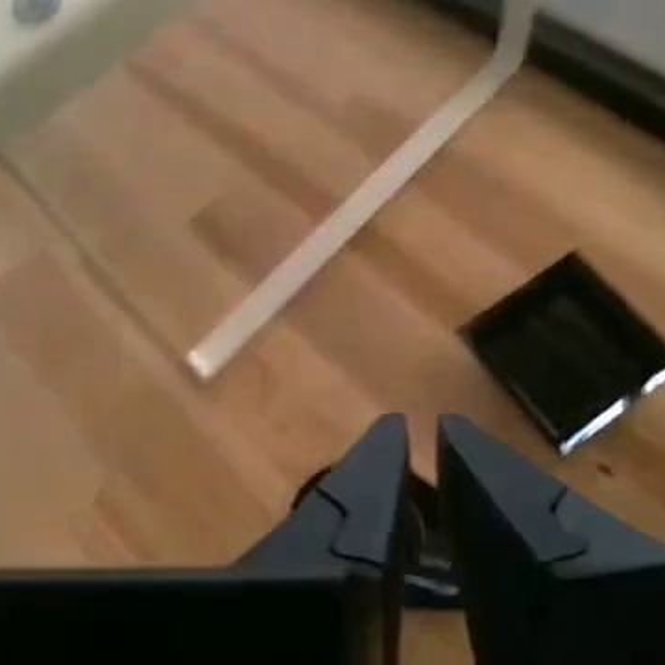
Operator: By how much should the gripper move forward to bring its tips level with the square plate at (571, 351), in cm?
Robot: 12.2
